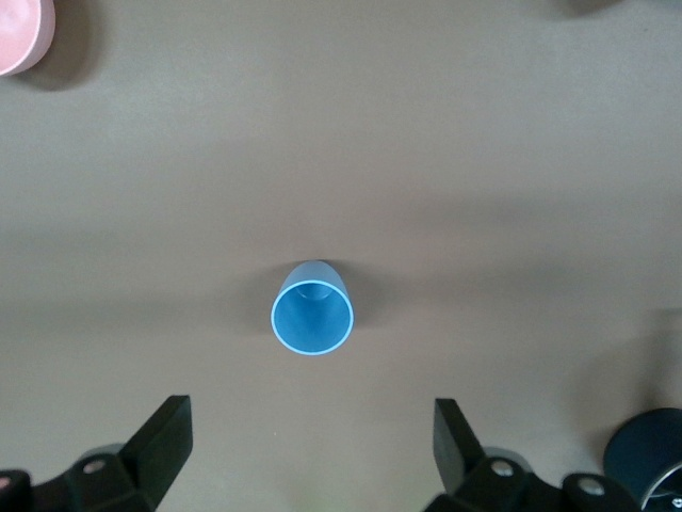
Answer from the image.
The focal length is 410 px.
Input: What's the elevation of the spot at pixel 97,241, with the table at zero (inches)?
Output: Its height is 0.0 in.
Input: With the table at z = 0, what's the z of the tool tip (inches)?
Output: I'd estimate 13.0 in.
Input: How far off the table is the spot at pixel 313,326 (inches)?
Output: Its height is 2.2 in.
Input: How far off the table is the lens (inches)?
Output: The camera is at 18.5 in.
